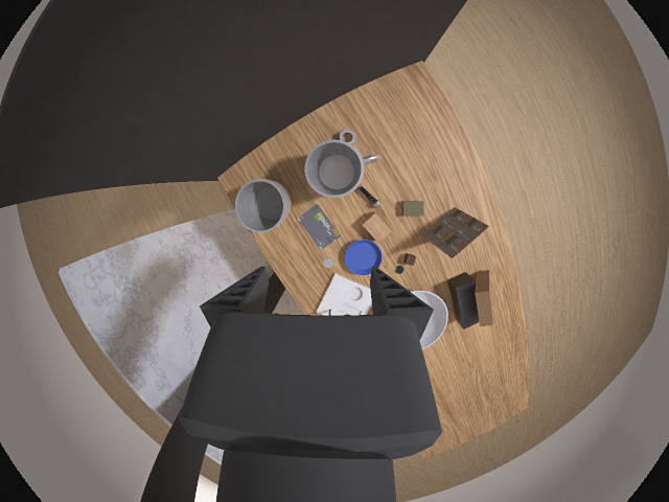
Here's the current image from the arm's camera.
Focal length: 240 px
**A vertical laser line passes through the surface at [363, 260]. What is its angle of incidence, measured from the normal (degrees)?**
about 0°

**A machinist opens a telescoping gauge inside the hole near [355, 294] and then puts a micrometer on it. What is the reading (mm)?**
about 35 millimetres

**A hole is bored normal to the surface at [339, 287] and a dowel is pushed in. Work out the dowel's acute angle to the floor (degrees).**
about 90°

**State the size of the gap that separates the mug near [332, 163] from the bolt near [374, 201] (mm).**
about 14 millimetres

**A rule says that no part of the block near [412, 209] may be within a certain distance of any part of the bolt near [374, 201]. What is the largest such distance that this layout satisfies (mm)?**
about 45 millimetres

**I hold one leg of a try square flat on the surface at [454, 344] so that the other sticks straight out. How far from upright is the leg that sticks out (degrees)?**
about 0°

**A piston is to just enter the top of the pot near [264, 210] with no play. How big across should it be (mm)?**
about 92 millimetres

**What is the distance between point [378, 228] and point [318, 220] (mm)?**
about 129 millimetres

